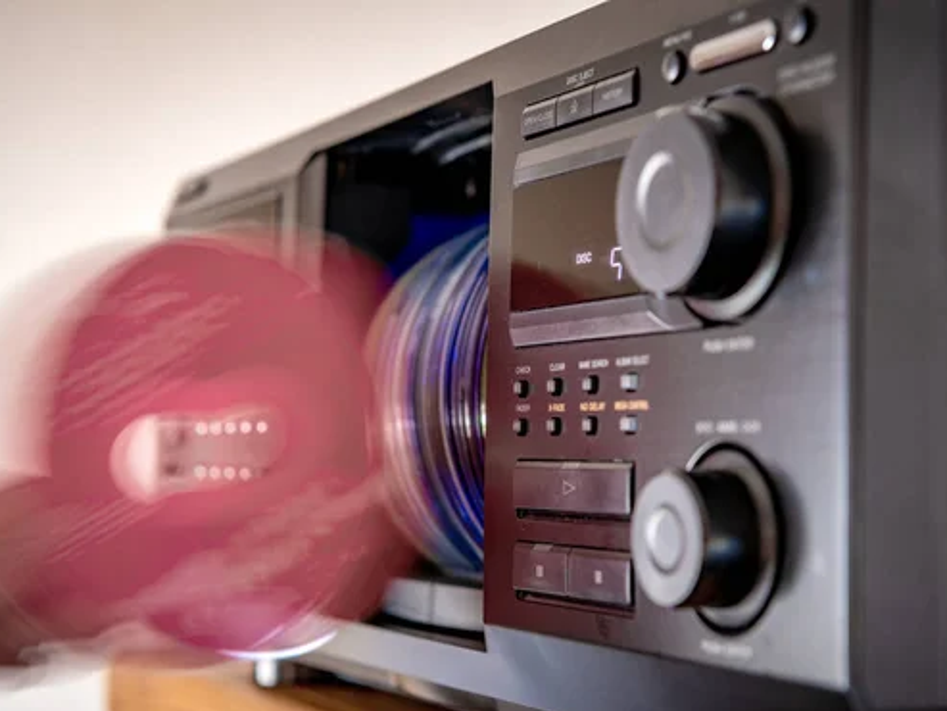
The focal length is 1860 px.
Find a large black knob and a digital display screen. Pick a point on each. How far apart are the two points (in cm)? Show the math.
Large black knob: at (707, 206), depth: about 41.2 cm
Digital display screen: at (567, 241), depth: about 48.7 cm
Offset in the image plane: about 3.0 cm
Depth offset = 48.7 - 41.2 = 7.5 cm
Straight-line distance = sqrt(offset in the image plane^2 + depth offset^2) = sqrt(3.0^2 + 7.5^2) = 8.1 cm
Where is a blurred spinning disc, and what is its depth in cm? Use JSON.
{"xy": [212, 452], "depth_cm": 63.1}
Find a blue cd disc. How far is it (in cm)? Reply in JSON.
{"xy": [435, 400], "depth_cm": 58.7}
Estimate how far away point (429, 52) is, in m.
0.789
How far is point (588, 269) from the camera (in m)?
0.478
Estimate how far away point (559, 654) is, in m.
0.473
